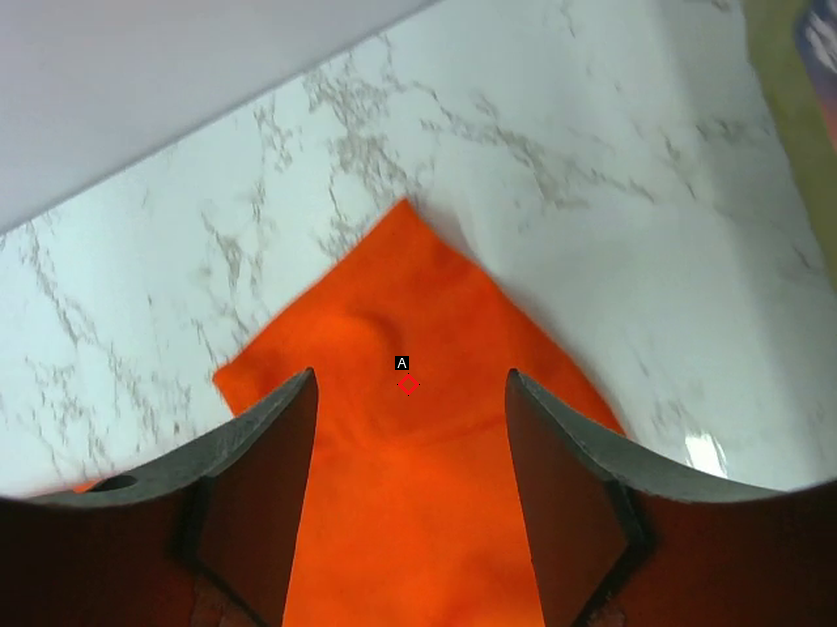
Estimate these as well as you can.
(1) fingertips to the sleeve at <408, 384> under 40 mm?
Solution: No
